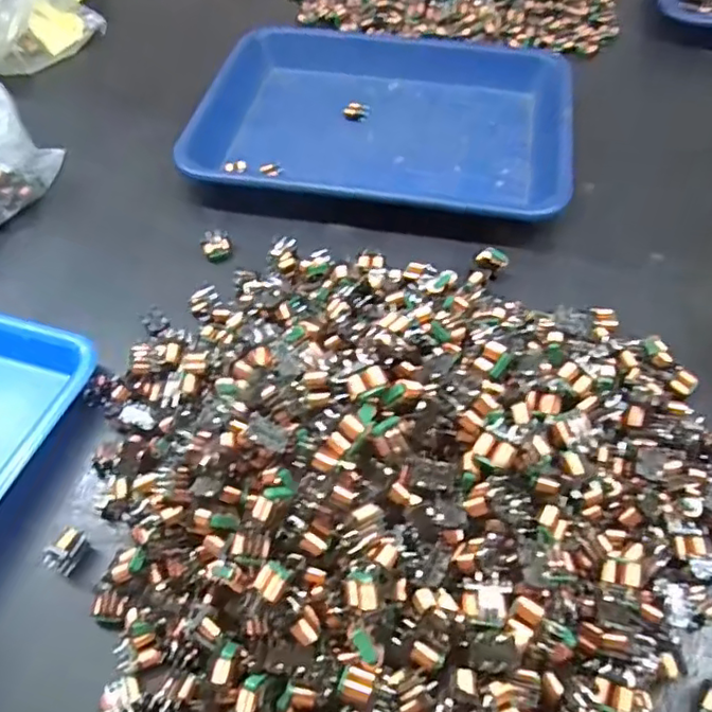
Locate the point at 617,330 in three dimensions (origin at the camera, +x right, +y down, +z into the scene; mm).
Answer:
(190, -19, 457)

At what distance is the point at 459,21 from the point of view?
0.687 metres

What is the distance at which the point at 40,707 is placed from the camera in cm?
32.7

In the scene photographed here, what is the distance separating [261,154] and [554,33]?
354mm

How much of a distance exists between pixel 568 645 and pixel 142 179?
0.544 m

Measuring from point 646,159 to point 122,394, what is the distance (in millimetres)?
491

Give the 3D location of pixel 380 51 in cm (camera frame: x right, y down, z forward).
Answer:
(2.7, -32.5, 67.2)

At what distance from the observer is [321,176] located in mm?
571

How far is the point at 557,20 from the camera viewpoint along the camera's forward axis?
0.680 m

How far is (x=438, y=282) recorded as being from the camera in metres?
0.462

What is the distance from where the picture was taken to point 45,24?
0.674 meters

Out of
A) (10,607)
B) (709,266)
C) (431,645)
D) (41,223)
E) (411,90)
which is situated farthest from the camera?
(411,90)

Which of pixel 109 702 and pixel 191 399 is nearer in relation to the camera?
pixel 109 702

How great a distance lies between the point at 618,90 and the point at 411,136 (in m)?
0.219

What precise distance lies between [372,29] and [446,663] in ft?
2.156

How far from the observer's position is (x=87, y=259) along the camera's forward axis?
602 mm

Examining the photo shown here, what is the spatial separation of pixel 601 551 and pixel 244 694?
184 mm

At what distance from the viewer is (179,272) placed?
2.157 ft

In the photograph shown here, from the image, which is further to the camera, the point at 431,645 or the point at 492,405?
the point at 492,405

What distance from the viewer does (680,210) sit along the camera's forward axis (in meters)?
0.524

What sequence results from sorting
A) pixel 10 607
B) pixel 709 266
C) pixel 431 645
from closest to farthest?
pixel 431 645
pixel 10 607
pixel 709 266

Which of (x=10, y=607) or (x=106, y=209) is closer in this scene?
(x=10, y=607)

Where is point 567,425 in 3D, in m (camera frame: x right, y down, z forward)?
(0.112, 0.037, 0.332)
